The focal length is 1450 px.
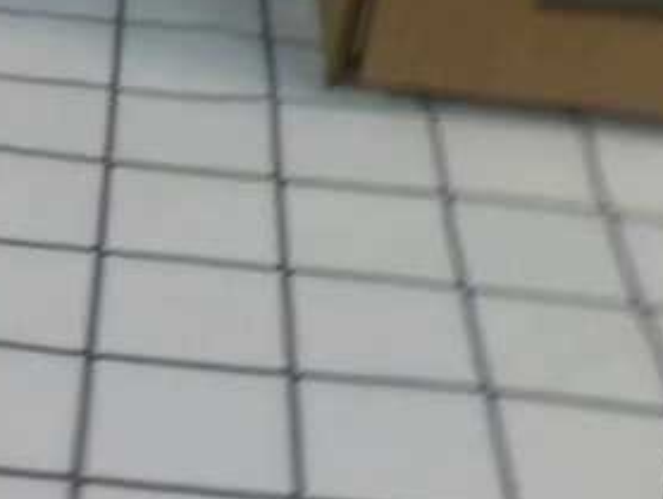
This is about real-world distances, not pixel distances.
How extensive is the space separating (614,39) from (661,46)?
0.043 ft

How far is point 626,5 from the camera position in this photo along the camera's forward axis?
37.3 centimetres

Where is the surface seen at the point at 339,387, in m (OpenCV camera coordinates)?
(0.002, 0.028, 0.294)

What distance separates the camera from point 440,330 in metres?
0.315

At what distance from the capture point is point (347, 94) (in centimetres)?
38.9

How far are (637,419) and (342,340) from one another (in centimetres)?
6.2

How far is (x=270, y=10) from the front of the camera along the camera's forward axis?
0.420 metres

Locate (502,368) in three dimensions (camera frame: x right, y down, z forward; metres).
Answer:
(0.036, 0.025, 0.308)

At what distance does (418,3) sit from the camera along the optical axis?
1.195 feet

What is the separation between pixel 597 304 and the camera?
33.2 centimetres

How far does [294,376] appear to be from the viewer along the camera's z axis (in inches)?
11.63

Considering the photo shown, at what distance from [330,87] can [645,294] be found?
104 mm

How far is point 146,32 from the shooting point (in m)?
0.399

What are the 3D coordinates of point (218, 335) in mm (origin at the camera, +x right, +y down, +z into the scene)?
(-24, 18, 301)

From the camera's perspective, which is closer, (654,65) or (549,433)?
(549,433)

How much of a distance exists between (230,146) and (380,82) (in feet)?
0.155

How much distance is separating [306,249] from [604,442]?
80 mm

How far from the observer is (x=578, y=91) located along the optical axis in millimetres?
384

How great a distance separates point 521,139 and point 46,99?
0.124 metres
